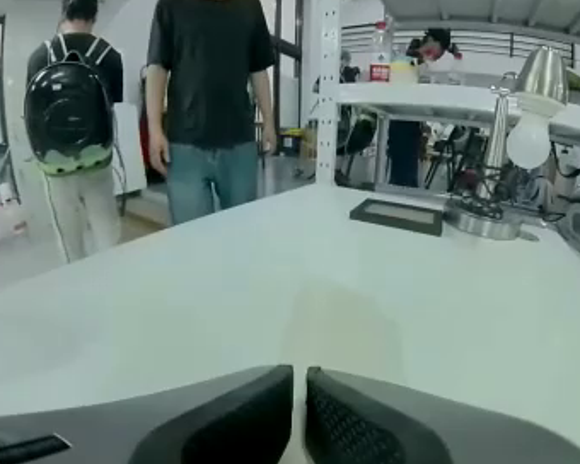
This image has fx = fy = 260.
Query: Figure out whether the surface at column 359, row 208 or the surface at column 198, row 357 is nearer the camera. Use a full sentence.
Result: In the comparison between the surface at column 198, row 357 and the surface at column 359, row 208, the closer to the camera is the surface at column 198, row 357.
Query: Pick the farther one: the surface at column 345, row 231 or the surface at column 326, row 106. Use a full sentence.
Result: Of the surface at column 345, row 231 and the surface at column 326, row 106, the more distant from the viewpoint is the surface at column 326, row 106.
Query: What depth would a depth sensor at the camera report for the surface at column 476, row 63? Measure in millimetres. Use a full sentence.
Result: The surface at column 476, row 63 lies at roughly 3413 millimetres from the camera.
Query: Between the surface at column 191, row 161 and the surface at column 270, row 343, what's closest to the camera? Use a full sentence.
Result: The surface at column 191, row 161 and the surface at column 270, row 343 differ in depth, and the closer of them is the surface at column 270, row 343.
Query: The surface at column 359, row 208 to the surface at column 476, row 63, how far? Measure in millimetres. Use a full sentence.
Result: Measured point to point, the surface at column 359, row 208 and the surface at column 476, row 63 are 5209 millimetres apart.
